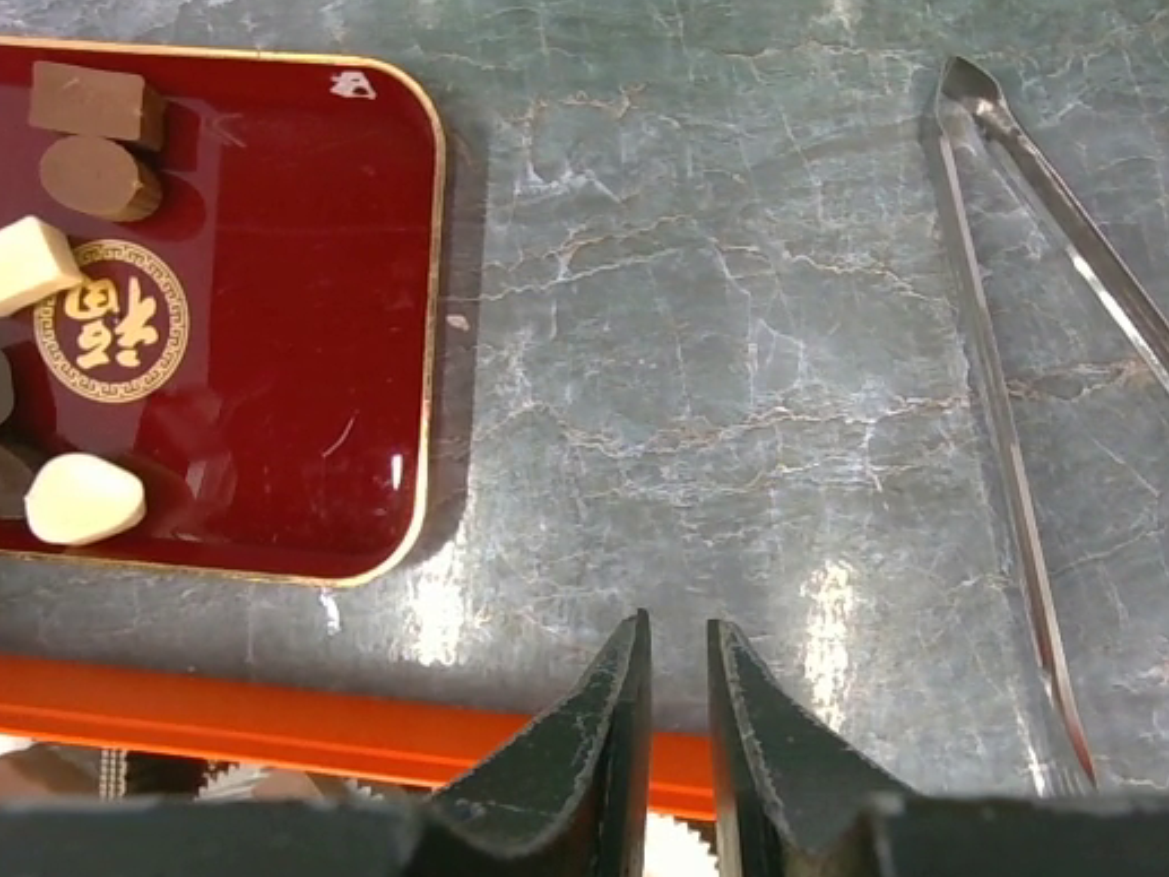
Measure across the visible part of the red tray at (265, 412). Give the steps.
True size ≈ 16.7 cm
Edges: (182, 568), (211, 49)
Size in pixels = √((211 - 182)² + (568 - 49)²) = 520 px
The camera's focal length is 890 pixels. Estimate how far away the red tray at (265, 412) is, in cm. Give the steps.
Distance from the camera = focal length × true size / size in pixels = 890 × 16.7 / 520 = 28.6 cm
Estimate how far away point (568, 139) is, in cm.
29.3
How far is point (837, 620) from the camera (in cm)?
29.8
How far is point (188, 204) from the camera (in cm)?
29.7
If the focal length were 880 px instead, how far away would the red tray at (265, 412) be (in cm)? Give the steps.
Distance from the camera = focal length × true size / size in pixels = 880 × 16.7 / 520 = 28.3 cm
